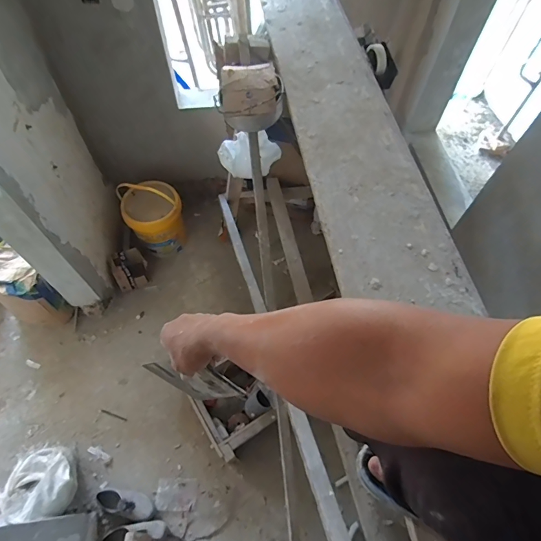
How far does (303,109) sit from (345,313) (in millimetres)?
929

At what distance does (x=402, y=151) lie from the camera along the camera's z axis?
951 mm

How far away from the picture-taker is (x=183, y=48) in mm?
2487

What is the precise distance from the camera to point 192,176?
239.2 centimetres

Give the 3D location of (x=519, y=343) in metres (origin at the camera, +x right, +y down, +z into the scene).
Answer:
(0.121, 0.036, 0.183)

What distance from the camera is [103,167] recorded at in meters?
2.145

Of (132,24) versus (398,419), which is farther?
(132,24)

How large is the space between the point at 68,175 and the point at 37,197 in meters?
0.297

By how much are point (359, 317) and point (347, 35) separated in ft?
4.179

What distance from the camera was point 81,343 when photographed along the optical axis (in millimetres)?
2088

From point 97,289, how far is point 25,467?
33.05 inches

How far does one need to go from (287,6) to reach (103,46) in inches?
34.88

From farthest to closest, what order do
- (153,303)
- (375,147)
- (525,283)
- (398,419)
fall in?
(153,303) → (525,283) → (375,147) → (398,419)

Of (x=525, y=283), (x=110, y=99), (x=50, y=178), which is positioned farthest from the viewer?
(x=110, y=99)

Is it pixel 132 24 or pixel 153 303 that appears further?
pixel 153 303

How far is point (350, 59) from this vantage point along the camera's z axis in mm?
1142

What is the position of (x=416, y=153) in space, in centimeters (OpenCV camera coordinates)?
(71.9, -57.8, 184.5)

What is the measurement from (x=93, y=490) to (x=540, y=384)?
203.3 centimetres

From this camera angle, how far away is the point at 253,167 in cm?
122.0

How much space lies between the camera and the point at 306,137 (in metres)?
1.000

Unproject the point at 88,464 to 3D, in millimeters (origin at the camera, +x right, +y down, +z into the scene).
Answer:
(-860, 921, 1775)

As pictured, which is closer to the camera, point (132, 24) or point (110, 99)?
point (132, 24)

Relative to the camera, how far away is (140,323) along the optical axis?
85.58 inches
